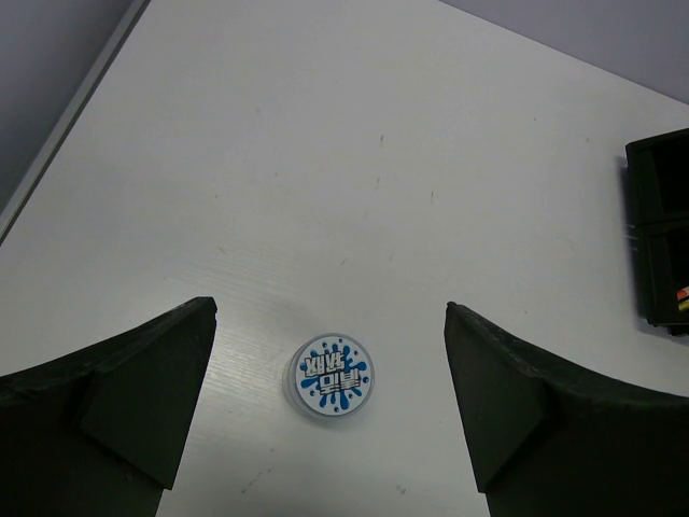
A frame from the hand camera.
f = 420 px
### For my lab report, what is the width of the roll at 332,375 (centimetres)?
6 cm

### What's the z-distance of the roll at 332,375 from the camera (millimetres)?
316 mm

